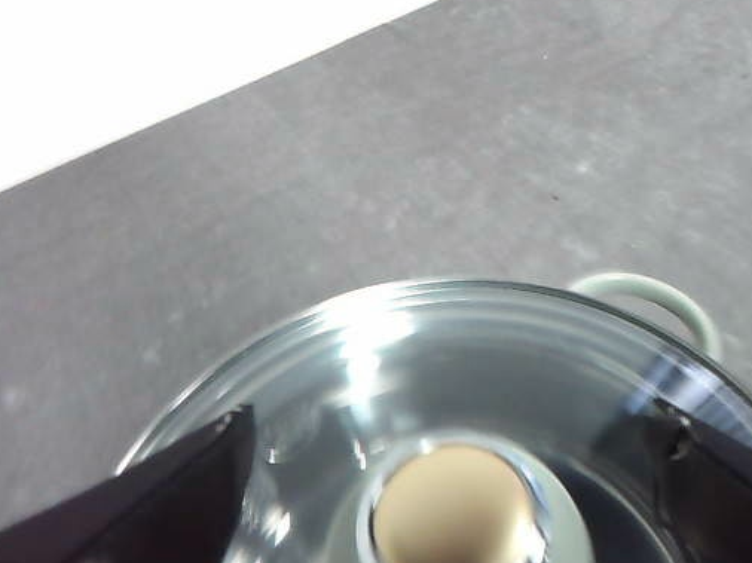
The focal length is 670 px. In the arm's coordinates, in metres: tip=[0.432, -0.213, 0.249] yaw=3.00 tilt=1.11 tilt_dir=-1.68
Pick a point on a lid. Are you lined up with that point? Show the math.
Lid: at (546, 372)
Spot straight below the gripper: (464, 508)
Gap right in the picture: about 0.029 m
Gap up in the picture: about 0.084 m
Picture right, in the arm's axes = (cos(yaw), sin(yaw)) = (cos(3.00), sin(3.00)) = (-0.990, 0.141)
Picture up, in the arm's axes = (-sin(yaw), cos(yaw)) = (-0.141, -0.990)
Move = gap right * picture right + gap up * picture up = 0.029 * (-0.990, 0.141) + 0.084 * (-0.141, -0.990) = (-0.041, -0.079) m
New position = tip + move = (0.432, -0.213) + (-0.041, -0.079) = (0.391, -0.292) m
Length of the move = sqrt((-0.041)^2 + (-0.079)^2) = 0.089 m
Lined up (within 0.02 m)? 0.089 >= 0.02, so no
